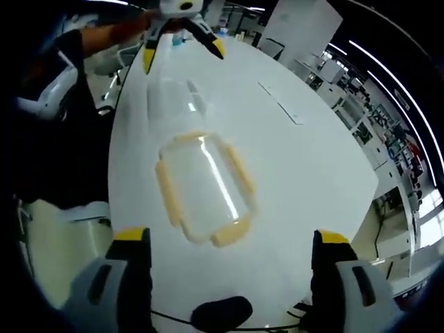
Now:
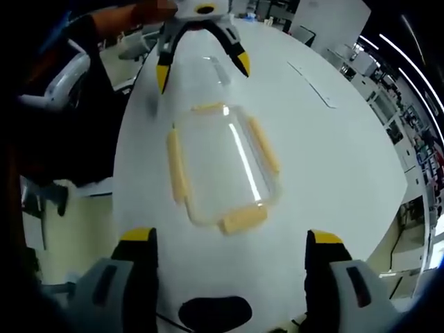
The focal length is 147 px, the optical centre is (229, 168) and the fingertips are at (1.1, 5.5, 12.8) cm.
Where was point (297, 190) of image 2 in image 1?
[271, 204]
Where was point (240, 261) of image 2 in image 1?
[233, 267]
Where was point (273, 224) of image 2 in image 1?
[255, 234]
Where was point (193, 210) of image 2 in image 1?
[188, 230]
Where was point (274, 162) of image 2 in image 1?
[249, 182]
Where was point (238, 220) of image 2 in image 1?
[227, 233]
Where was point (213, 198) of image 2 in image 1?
[203, 218]
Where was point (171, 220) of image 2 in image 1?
[172, 241]
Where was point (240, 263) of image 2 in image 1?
[234, 269]
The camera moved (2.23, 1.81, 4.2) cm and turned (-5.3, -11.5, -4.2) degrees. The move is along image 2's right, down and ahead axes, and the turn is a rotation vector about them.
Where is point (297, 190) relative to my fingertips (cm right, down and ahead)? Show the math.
In image 1: (271, 204)
Lens distortion: small
Corrected for the turn = (271, 204) rotated by (5.3, 11.5, 4.2) degrees = (302, 196)
Disparity in y = 196 − 190 = 6 px, too small to triangulate
Depth ≈ 22.8 cm
Right of the camera ≈ 11.6 cm
Down from the camera ≈ 3.7 cm
Offset = (right, down, depth) − fingertips = (11.6, 3.7, 22.8) − (1.1, 5.5, 12.8) = (10.5, -1.8, 10.0) cm
Would the fingertips close on that exact spot? no
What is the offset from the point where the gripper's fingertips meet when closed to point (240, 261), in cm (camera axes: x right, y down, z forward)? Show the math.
In image 1: (233, 267)
Lens distortion: too large to triangulate
Depth ≈ 17.3 cm
Right of the camera ≈ 1.5 cm
Down from the camera ≈ 12.9 cm
Offset = (right, down, depth) − fingertips = (1.5, 12.9, 17.3) − (1.1, 5.5, 12.8) = (0.4, 7.4, 4.5) cm
Would the fingertips close on that exact spot? no
